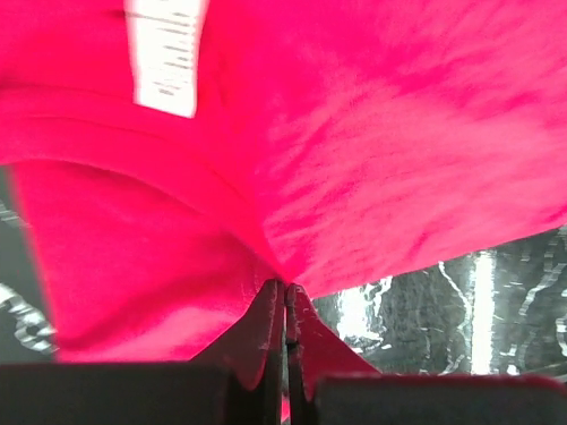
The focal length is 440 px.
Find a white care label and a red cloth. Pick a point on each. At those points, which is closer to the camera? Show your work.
White care label: pixel (166, 11), depth ≈ 16.9 cm
Red cloth: pixel (402, 117), depth ≈ 21.1 cm
Comparison: 16.9 < 21.1
Closer: white care label
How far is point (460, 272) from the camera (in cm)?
26.8
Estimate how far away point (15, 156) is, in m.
0.187
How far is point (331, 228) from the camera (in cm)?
23.5
